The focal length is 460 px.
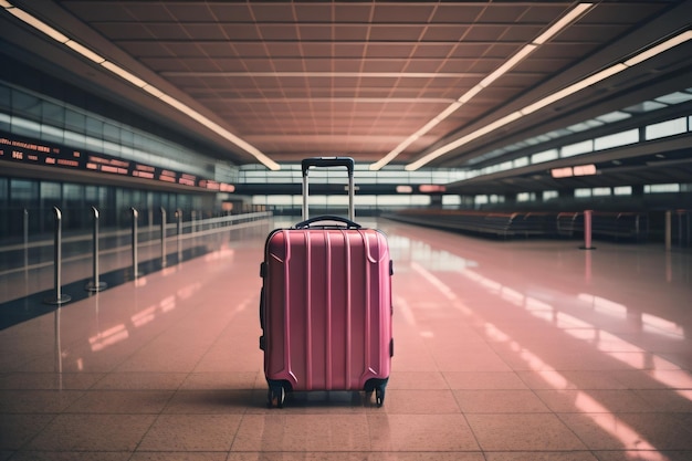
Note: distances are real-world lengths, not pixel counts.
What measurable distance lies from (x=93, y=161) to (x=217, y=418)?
1617 cm

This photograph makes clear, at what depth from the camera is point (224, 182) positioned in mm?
38594

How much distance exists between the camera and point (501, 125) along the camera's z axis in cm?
1927

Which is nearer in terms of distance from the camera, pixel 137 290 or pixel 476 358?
pixel 476 358

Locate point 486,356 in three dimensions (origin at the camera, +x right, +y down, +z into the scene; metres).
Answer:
(1.10, 0.98, 3.60)

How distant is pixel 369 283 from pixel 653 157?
15720 mm

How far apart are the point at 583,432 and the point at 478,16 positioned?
8.79 metres

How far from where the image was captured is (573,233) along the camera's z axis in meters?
17.7

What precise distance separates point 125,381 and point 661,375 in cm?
361

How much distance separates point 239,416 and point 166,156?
86.7ft

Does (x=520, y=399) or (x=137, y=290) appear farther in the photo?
(x=137, y=290)

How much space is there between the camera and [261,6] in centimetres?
867

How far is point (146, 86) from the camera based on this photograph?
546 inches

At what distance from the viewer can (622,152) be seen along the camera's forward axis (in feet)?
51.5

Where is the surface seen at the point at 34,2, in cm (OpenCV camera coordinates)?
(-561, -410, 833)

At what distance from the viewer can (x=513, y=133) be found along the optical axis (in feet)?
76.6

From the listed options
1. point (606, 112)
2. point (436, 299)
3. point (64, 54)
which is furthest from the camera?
point (606, 112)

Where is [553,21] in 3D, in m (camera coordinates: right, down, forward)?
(4.20, -4.23, 9.36)

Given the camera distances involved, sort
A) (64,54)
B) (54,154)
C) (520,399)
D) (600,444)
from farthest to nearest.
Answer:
1. (54,154)
2. (64,54)
3. (520,399)
4. (600,444)

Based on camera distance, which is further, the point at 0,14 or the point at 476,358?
the point at 0,14

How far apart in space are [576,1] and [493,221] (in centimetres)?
960

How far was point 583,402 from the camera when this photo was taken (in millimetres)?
2703

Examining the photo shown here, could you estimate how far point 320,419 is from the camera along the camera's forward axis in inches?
99.1
